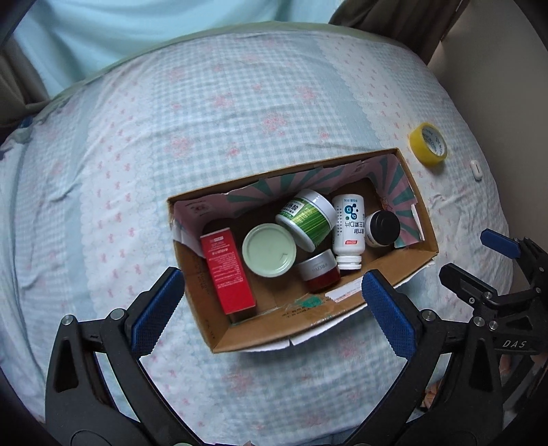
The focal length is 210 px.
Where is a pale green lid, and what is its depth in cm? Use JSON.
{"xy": [269, 249], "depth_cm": 26.2}
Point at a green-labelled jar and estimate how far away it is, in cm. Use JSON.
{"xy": [307, 216], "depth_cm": 25.3}
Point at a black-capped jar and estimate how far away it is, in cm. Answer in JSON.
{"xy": [382, 225], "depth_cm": 28.1}
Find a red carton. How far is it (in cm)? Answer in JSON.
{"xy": [226, 271], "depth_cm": 24.8}
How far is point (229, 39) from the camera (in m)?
0.408
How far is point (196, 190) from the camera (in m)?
0.213
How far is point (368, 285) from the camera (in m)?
0.102
